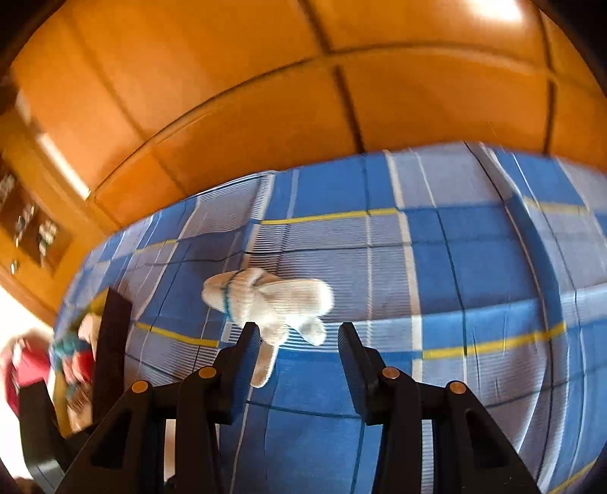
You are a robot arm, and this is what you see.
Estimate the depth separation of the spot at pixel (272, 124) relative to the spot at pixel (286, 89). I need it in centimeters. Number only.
5.3
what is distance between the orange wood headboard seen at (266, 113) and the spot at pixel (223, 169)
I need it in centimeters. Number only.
14.7
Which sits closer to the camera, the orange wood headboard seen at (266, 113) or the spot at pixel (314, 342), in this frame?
spot at pixel (314, 342)
